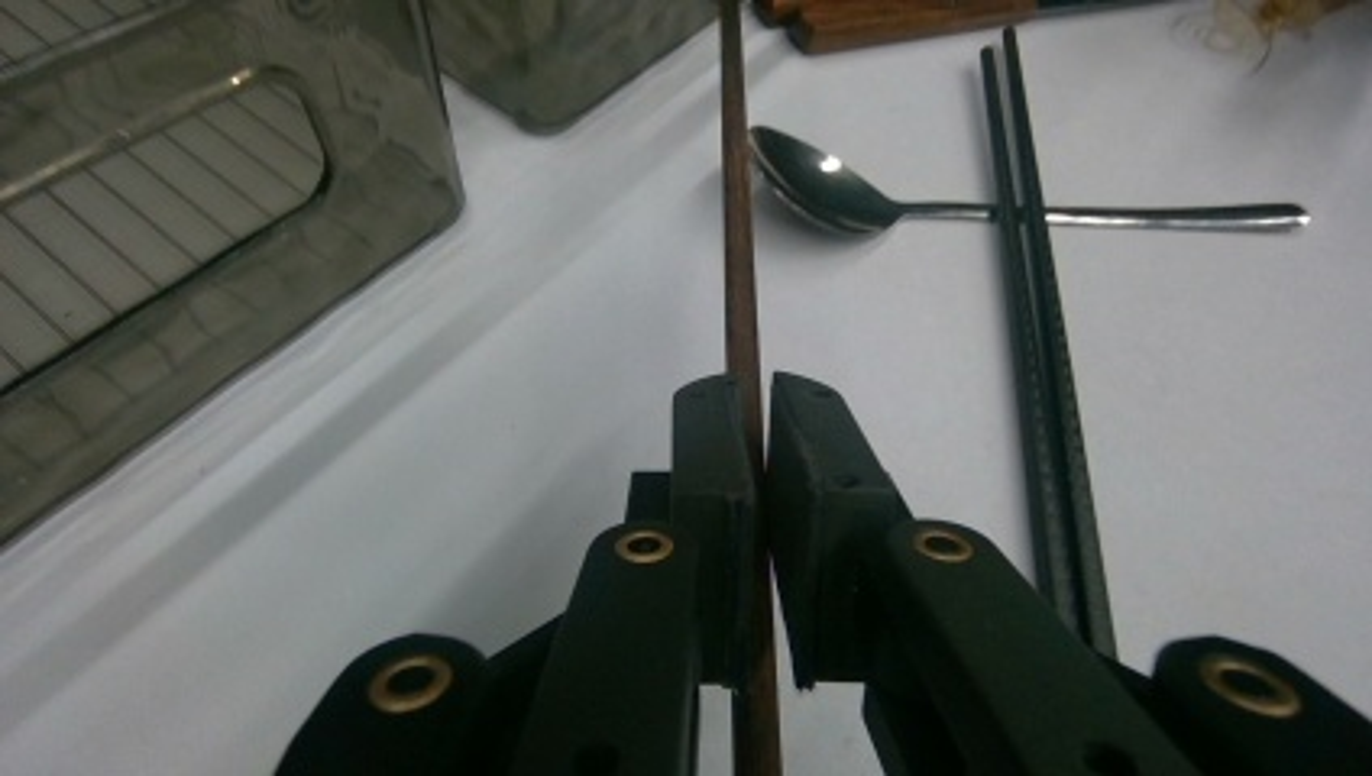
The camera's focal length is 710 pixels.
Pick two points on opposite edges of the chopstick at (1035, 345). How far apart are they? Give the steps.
True span ≈ 1.4 cm
Endpoints: (1015, 349), (1067, 341)
Apparent span = √((1067 − 1015)² + (349 − 341)²) = 53 px
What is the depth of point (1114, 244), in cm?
21.2
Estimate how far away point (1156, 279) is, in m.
0.21
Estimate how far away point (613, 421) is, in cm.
16.4
